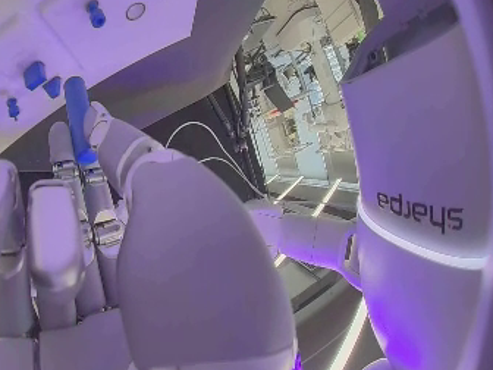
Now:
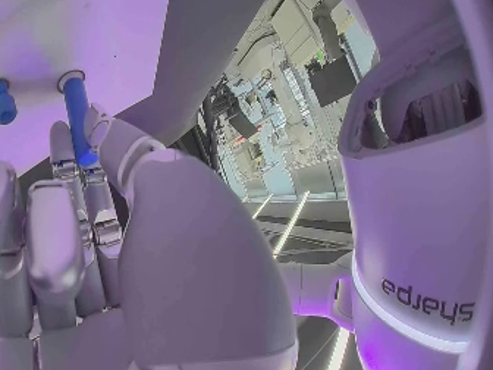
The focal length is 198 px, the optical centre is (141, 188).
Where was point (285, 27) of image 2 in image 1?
[326, 1]
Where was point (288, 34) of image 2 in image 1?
[329, 9]
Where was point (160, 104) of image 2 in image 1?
[196, 48]
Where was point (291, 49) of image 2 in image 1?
[332, 24]
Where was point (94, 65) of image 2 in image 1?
[151, 2]
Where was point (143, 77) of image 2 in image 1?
[183, 19]
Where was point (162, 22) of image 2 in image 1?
out of view
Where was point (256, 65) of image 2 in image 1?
[295, 37]
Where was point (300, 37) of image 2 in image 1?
[341, 13]
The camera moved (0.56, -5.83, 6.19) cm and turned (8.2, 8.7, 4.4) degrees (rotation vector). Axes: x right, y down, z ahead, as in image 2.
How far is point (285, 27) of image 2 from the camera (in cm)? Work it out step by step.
Same point in image 1: (326, 1)
Lens distortion: too large to triangulate
Estimated depth ≈ 147.4 cm
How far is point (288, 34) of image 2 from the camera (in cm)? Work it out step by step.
Same point in image 1: (329, 9)
Lens distortion: too large to triangulate
Estimated depth ≈ 149.1 cm
